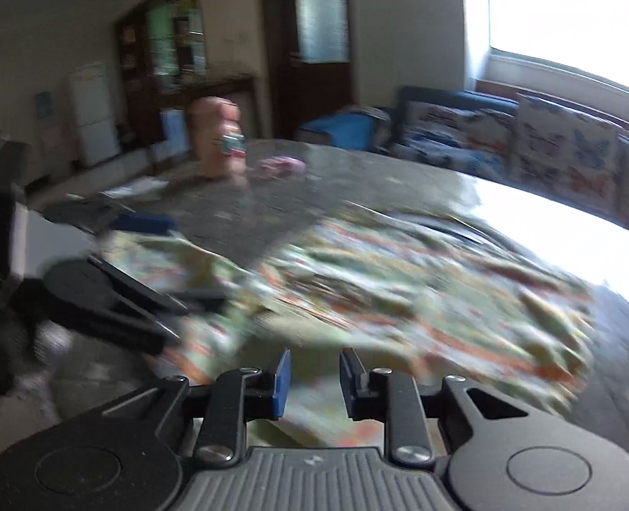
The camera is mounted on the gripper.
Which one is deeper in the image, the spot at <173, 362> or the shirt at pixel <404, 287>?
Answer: The shirt at pixel <404, 287>
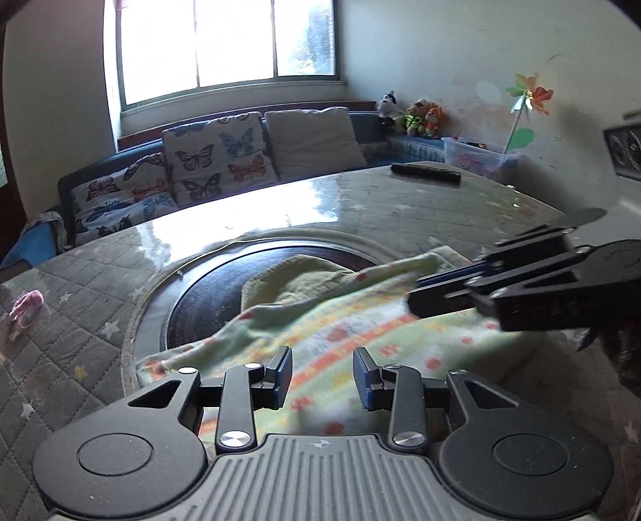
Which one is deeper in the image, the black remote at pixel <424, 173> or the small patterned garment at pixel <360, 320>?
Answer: The black remote
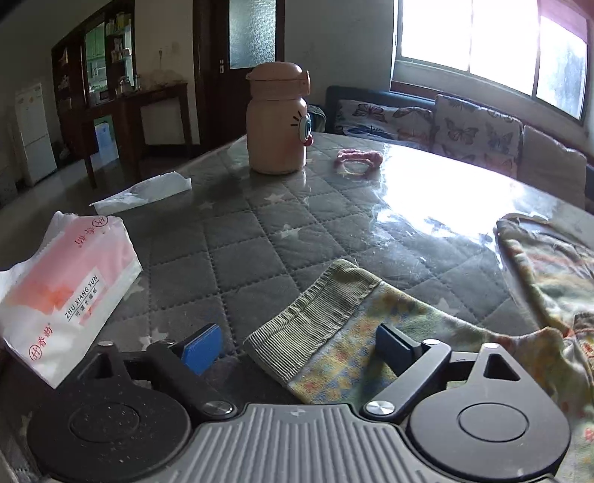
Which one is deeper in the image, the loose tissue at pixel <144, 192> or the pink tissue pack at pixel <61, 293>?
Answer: The loose tissue
